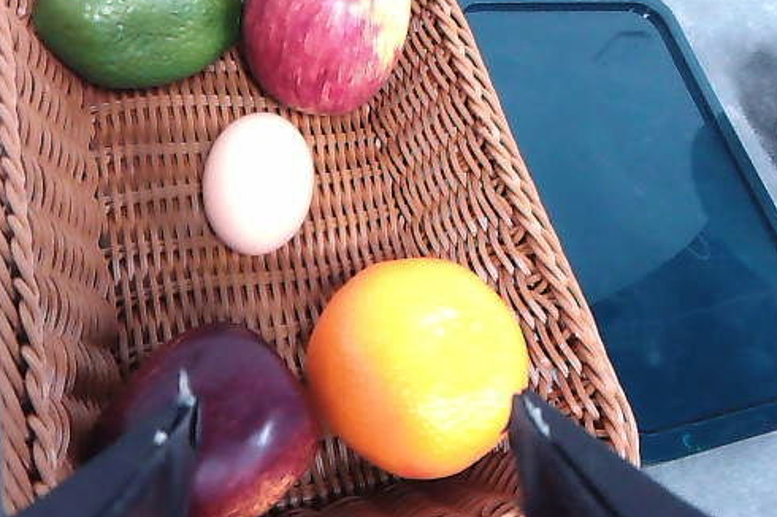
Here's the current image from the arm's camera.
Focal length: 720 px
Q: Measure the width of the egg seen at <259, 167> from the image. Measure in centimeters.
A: approximately 4.2 centimeters
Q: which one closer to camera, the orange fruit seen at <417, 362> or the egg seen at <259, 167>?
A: the orange fruit
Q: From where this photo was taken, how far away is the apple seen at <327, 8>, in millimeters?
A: approximately 282 millimeters
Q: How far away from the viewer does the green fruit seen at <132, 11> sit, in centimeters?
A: approximately 27.8 centimeters
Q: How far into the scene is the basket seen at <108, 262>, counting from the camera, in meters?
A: approximately 0.280 meters
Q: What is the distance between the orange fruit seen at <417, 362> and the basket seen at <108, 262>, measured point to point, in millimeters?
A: approximately 129 millimeters
